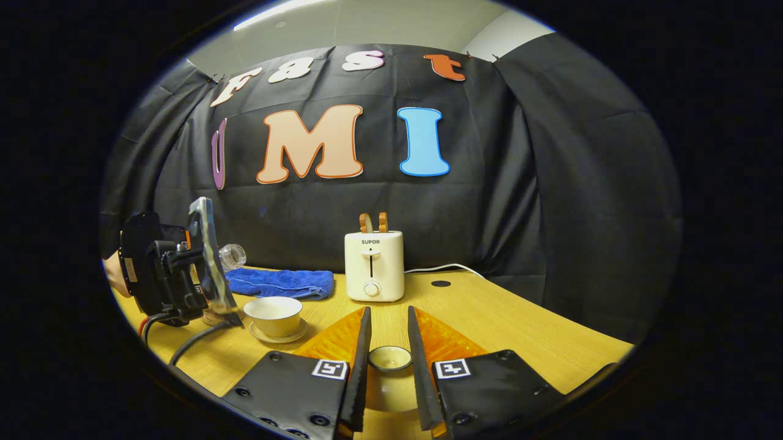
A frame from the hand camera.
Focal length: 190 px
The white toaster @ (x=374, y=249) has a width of 0.123 m.
